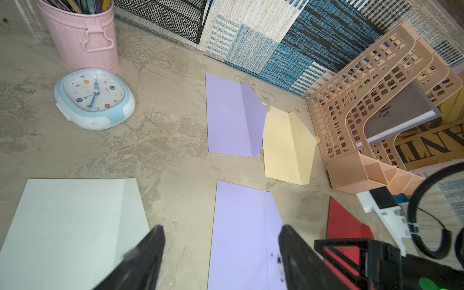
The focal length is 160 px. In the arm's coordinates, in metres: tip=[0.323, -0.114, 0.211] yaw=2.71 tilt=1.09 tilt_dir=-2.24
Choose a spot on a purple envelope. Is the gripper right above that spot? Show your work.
Purple envelope: at (235, 110)
Going straight down, the gripper lands at: (170, 244)
Gap right in the image ≈ 0.117 m
Gap up in the image ≈ 0.286 m
Image right, in the arm's axes = (cos(yaw), sin(yaw)) = (cos(2.71), sin(2.71)) = (-0.908, 0.418)
Image up, in the arm's axes = (-sin(yaw), cos(yaw)) = (-0.418, -0.908)
Move = gap right × image right + gap up × image up = 0.117 × (-0.908, 0.418) + 0.286 × (-0.418, -0.908) = (-0.226, -0.211) m
New position = tip + move = (0.323, -0.114) + (-0.226, -0.211) = (0.097, -0.325) m
Distance to move = √((-0.226)² + (-0.211)²) = 0.309 m
Lined up (within 0.02 m)? 0.309 ≥ 0.02, so no
